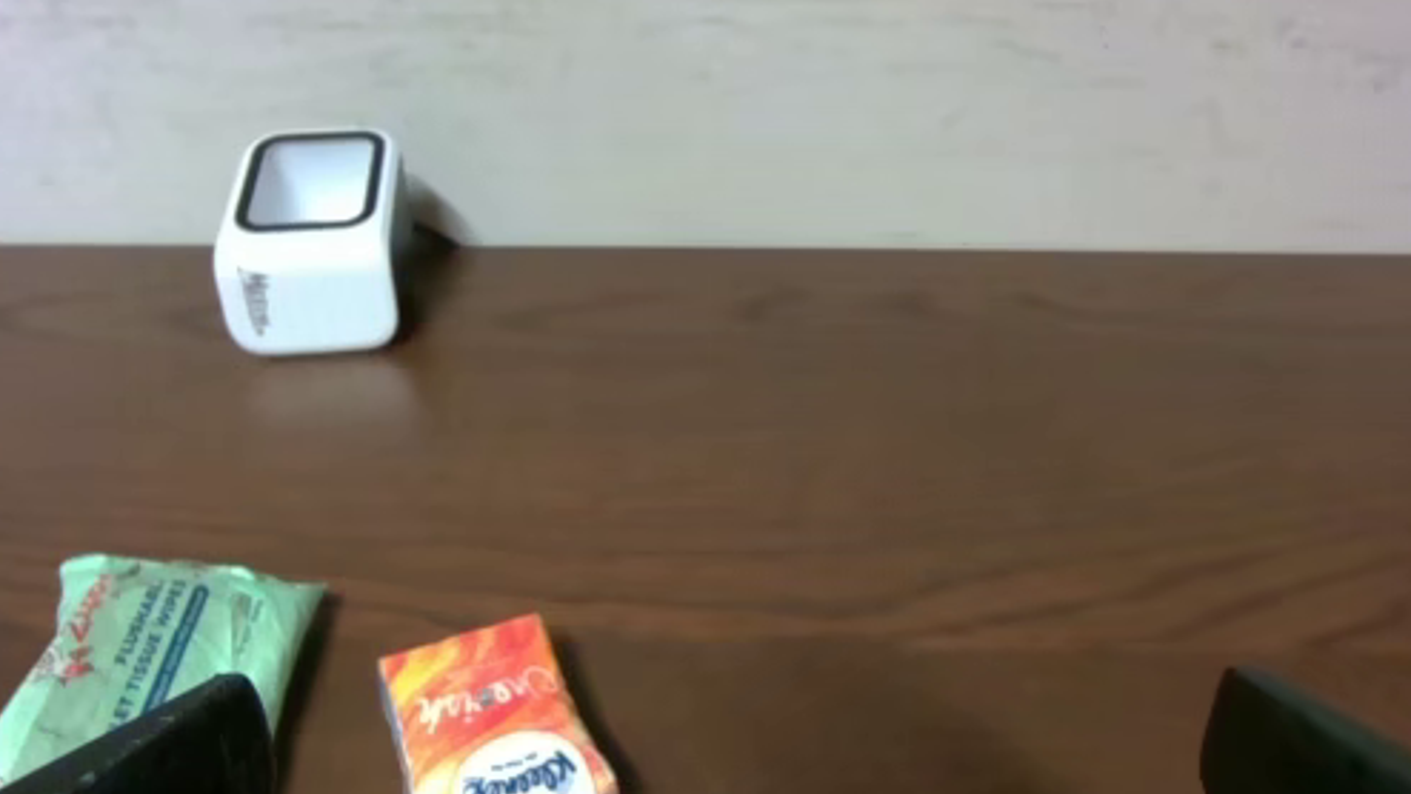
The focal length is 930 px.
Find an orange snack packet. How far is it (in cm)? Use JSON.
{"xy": [509, 778], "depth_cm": 24.2}
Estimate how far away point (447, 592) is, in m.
0.342
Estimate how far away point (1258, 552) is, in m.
0.354
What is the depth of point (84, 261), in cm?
59.4
